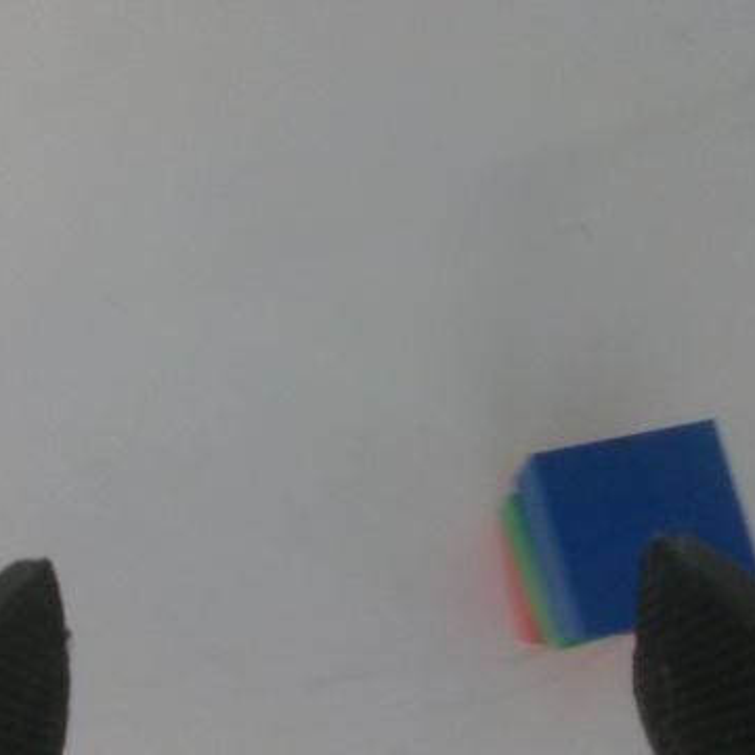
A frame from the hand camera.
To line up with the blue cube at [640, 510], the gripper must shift right.
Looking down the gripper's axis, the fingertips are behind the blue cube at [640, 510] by 4.8 in.
